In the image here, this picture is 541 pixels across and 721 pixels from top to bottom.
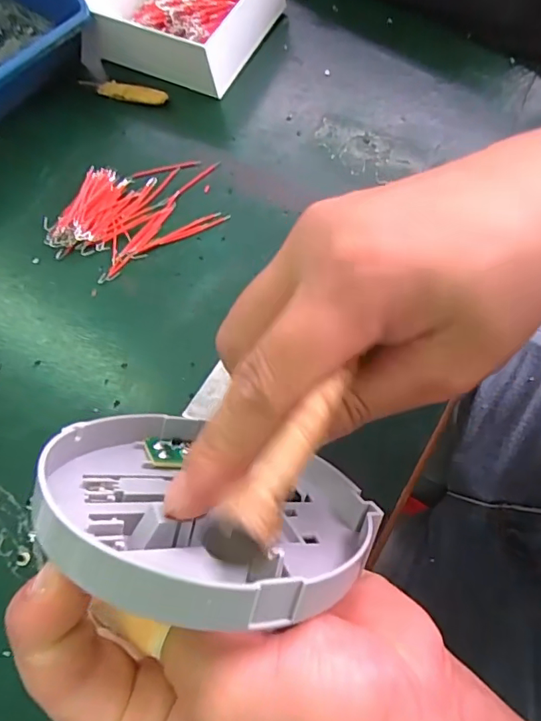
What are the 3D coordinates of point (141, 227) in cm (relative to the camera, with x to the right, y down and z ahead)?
(-7.9, -8.4, 32.5)

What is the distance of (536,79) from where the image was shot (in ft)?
1.108

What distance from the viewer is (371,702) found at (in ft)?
0.401

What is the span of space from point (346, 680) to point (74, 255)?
0.282 m

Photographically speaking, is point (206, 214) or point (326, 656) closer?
point (326, 656)

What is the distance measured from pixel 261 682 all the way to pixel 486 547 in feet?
0.966

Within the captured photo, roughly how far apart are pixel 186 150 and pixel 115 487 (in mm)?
256

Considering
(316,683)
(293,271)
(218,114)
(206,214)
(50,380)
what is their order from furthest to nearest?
(218,114) > (206,214) > (50,380) > (293,271) > (316,683)

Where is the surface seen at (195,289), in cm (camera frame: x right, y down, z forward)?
(-4.3, -4.3, 30.6)

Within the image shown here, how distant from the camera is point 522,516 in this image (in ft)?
1.092

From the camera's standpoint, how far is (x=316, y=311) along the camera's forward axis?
0.129 metres

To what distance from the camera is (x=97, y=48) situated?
0.384m

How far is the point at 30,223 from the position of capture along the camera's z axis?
0.340m

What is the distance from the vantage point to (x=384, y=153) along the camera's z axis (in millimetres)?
328

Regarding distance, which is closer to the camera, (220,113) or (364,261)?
(364,261)

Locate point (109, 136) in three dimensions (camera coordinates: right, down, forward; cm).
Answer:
(-10.9, -15.4, 35.8)

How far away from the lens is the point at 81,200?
1.077 ft

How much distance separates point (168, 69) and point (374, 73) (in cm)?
14.7

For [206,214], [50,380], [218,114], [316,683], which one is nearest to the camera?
[316,683]

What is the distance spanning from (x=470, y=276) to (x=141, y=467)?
13.1cm

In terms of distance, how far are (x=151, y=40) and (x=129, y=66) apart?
0.146 feet

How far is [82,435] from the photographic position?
0.600 feet
